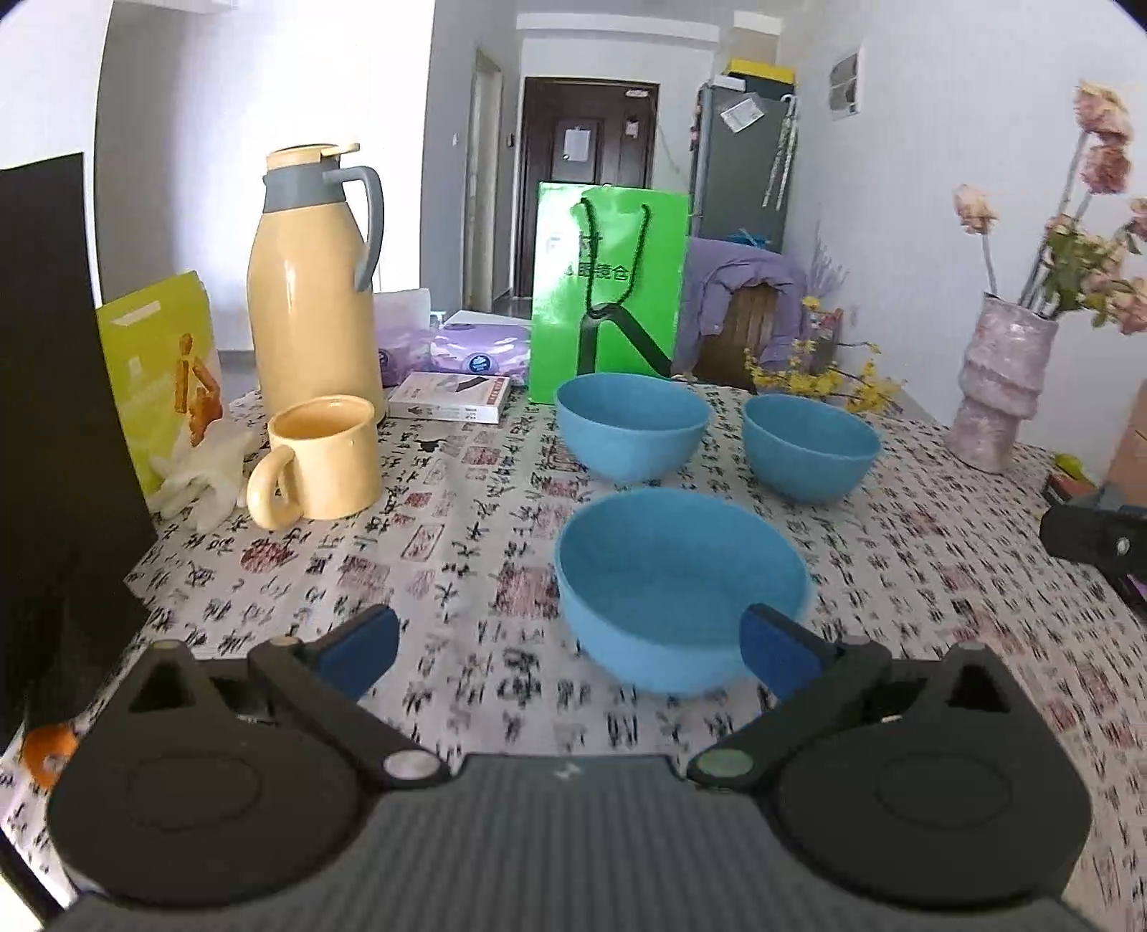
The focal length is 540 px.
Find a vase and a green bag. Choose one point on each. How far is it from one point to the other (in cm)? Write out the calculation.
Vase: at (1009, 350), depth ≈ 51.9 cm
Green bag: at (611, 247), depth ≈ 56.8 cm
Difference in the image plane ≈ 54.5 cm
Depth difference = 56.8 - 51.9 = 4.9 cm
Distance = sqrt(difference in the image plane^2 + depth difference^2) = sqrt(54.5^2 + 4.9^2) = 54.7 cm
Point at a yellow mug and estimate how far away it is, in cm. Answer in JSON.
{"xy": [320, 464], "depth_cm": 39.2}
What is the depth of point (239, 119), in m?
2.197
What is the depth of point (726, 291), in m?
1.192
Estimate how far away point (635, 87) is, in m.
3.779
